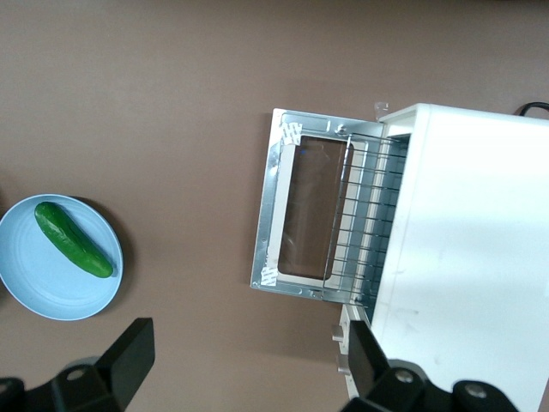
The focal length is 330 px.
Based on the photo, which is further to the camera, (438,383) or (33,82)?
(33,82)

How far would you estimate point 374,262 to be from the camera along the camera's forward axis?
50.0cm

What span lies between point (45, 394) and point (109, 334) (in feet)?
1.99

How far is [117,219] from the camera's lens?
568mm

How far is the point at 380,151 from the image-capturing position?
499 mm

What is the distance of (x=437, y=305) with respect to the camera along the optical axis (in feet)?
1.16

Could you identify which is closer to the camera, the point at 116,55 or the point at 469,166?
the point at 469,166

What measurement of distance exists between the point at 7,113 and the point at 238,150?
388 millimetres

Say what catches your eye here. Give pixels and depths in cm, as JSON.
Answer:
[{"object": "plate", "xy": [26, 293], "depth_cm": 58.1}]

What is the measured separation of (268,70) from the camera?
517 millimetres

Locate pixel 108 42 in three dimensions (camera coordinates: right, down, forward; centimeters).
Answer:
(-26.8, -25.9, 51.7)

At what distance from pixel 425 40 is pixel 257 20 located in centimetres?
25.9

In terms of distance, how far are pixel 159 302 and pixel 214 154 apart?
285 mm

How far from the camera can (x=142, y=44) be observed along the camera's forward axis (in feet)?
1.69

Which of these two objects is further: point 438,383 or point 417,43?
point 417,43

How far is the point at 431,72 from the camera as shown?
507 millimetres

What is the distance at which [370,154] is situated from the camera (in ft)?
1.68

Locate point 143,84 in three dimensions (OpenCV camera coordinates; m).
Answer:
(-0.216, -0.195, 0.526)
